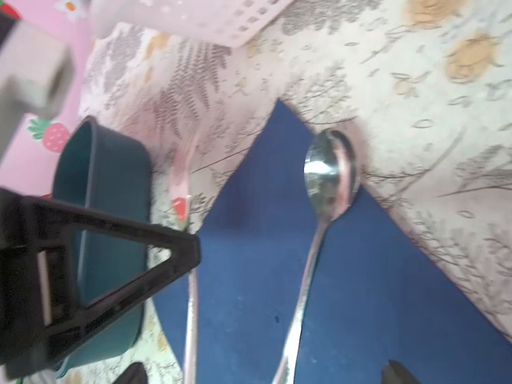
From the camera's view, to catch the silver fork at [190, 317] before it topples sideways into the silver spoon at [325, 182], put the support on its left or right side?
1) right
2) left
1
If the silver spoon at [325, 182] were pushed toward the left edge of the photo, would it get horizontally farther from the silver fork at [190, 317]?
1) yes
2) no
2
